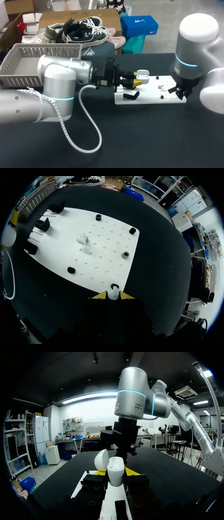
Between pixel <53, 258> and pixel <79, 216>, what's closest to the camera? pixel <53, 258>
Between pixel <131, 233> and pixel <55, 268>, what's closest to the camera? pixel <55, 268>
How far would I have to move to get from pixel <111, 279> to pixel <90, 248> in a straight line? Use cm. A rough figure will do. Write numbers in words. seven centimetres
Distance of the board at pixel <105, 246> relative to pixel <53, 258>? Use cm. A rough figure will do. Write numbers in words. eleven centimetres
